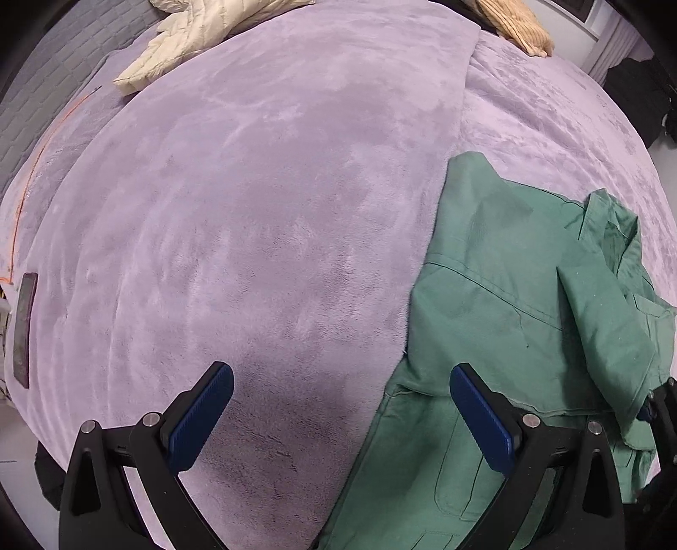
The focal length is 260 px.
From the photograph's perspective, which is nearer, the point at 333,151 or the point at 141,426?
the point at 141,426

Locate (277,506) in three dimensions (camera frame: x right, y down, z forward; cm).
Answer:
(-4.3, 15.3, 13.1)

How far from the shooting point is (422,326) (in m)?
0.168

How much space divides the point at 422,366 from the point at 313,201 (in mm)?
141

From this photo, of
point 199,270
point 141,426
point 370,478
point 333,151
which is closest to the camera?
point 141,426

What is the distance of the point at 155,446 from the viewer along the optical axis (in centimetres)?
5.1

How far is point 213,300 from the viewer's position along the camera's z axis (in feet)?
0.547

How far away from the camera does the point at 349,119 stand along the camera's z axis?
8.20 inches

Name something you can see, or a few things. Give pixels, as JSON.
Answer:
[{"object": "cream padded jacket", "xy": [198, 30]}]

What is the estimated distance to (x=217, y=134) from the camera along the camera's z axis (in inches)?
8.14

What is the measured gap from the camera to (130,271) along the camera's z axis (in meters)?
0.168

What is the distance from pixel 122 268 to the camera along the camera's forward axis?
0.170 meters

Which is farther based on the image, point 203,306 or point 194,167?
point 194,167

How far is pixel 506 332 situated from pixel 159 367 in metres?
0.270

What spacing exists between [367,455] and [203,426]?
0.113m

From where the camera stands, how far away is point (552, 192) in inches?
8.53

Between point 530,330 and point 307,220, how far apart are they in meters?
0.203

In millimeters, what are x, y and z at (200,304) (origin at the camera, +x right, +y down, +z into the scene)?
(-98, 11, 166)
